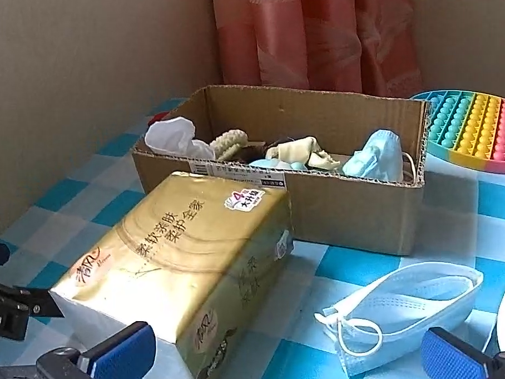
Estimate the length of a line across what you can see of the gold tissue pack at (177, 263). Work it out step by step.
Actual size ≈ 10.3 cm
Endpoints: (115, 225), (255, 310)
Apparent size = √((255 - 115)² + (310 - 225)²) = 164 px
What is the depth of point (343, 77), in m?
0.66
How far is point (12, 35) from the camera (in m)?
0.32
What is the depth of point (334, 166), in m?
0.33
